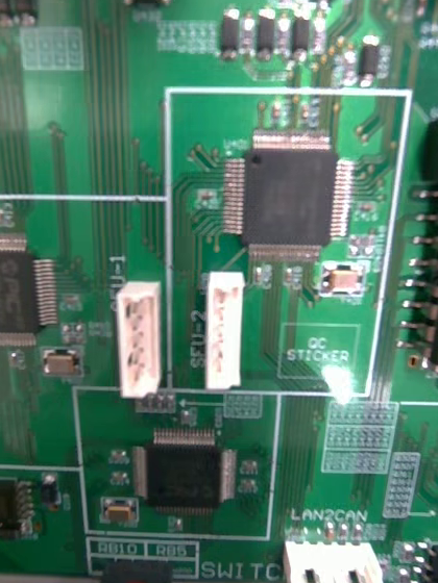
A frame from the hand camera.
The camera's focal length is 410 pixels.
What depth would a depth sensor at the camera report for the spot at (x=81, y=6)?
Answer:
4.1 cm
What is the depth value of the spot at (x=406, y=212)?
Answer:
4.6 cm
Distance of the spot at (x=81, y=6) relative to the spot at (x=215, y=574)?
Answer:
7.4 cm
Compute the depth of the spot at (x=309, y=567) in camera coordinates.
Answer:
5.5 cm
